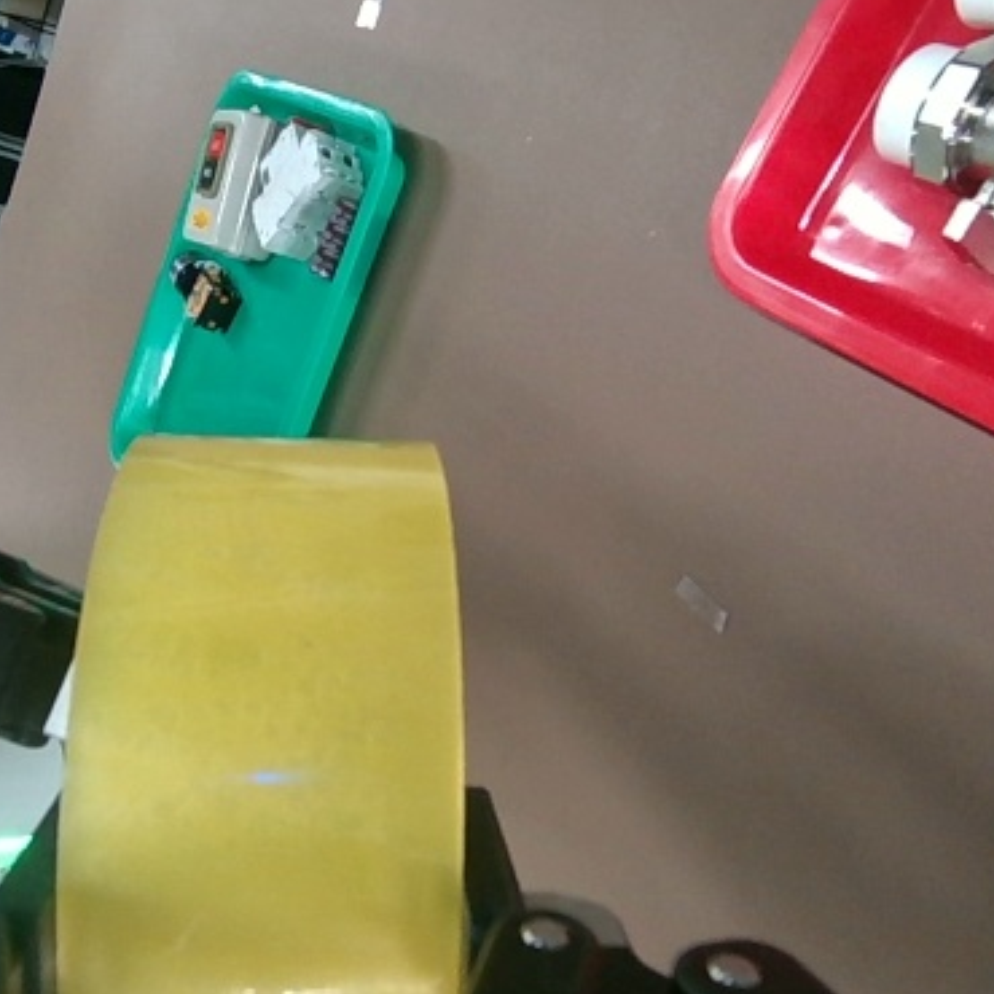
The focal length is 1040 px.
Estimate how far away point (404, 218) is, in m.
0.64
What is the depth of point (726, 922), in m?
0.40
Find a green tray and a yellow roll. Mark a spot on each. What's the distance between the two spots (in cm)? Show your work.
Green tray: at (256, 380), depth ~ 76.4 cm
Yellow roll: at (264, 791), depth ~ 11.8 cm
Offset in the image plane ~ 11.6 cm
Depth offset = 76.4 - 11.8 = 64.6 cm
Total distance = sqrt(offset in the image plane**2 + depth offset**2) = sqrt(11.6**2 + 64.6**2) = 65.6 cm
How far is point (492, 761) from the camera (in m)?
0.52
